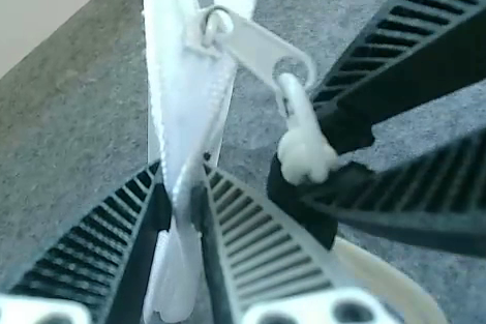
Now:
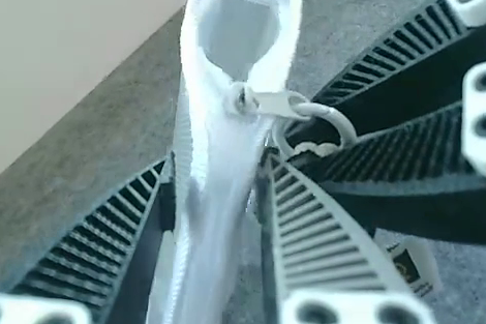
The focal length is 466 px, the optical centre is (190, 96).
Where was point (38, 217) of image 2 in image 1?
[50, 107]
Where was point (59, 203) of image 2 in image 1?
[70, 94]
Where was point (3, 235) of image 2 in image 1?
[16, 123]
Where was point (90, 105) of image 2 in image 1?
[102, 1]
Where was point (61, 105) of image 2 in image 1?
[73, 0]
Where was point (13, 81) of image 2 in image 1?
out of view
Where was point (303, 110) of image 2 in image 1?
moved
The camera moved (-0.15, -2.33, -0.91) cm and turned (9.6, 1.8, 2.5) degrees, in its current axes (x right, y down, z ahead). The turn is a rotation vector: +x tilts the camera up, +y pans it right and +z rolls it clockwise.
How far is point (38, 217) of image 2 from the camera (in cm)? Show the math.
In image 1: (50, 107)
Lens distortion: small
With the camera's turn undone = (50, 107) rotated by (-9.6, -1.8, -2.5) degrees = (33, 193)
Disparity in y = 193 - 217 = -24 px
Pixels from centre = 193 - 96 = 97 px
Depth = (focal length × move down - pixels from centre × move ahead) / disparity = (466 × (-2.33) - 97 × (-0.91)) / (-24) = (-1085.78 - (-88.27)) / (-24) = -997.51 / (-24) = 41.6 cm
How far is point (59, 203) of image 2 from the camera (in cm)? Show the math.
In image 1: (70, 94)
Lens distortion: small
With the camera's turn undone = (70, 94) rotated by (-9.6, -1.8, -2.5) degrees = (54, 179)
Disparity in y = 179 - 203 = -24 px
Pixels from centre = 179 - 96 = 83 px
Depth = (focal length × move down - pixels from centre × move ahead) / disparity = (466 × (-2.33) - 83 × (-0.91)) / (-24) = (-1085.78 - (-75.53)) / (-24) = -1010.25 / (-24) = 42.1 cm
